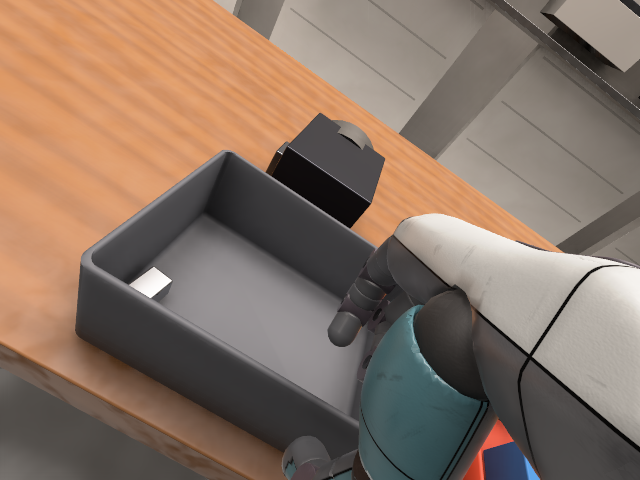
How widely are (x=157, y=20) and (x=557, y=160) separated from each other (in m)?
2.365

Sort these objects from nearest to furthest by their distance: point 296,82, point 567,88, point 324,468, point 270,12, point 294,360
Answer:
1. point 324,468
2. point 294,360
3. point 296,82
4. point 567,88
5. point 270,12

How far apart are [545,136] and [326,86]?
6.106 ft

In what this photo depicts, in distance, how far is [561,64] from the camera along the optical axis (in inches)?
73.60

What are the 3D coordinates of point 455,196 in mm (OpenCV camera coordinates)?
(330, -106, 825)

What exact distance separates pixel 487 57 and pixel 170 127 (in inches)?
97.65

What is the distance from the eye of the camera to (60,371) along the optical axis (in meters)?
0.233

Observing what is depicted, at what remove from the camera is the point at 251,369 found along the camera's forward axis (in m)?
0.206

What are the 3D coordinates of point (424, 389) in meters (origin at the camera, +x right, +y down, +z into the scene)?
(0.027, 0.039, 0.089)

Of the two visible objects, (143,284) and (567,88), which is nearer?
(143,284)

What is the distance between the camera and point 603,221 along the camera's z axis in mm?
2664

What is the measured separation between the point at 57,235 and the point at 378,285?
0.903 feet

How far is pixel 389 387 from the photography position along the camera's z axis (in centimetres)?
9.6

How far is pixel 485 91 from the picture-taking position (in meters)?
2.378

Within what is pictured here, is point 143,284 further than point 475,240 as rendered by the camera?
Yes

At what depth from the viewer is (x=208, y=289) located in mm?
325

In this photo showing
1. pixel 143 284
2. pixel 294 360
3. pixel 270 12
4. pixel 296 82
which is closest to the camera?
pixel 143 284

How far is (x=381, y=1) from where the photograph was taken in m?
1.927

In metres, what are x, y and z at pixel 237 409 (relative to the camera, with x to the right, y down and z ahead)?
(-0.059, 0.122, 0.244)

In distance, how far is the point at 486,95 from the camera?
2390mm

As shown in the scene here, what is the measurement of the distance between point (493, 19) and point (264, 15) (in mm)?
1562

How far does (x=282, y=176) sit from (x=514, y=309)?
32.6 centimetres

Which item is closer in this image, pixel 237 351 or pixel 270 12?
pixel 237 351
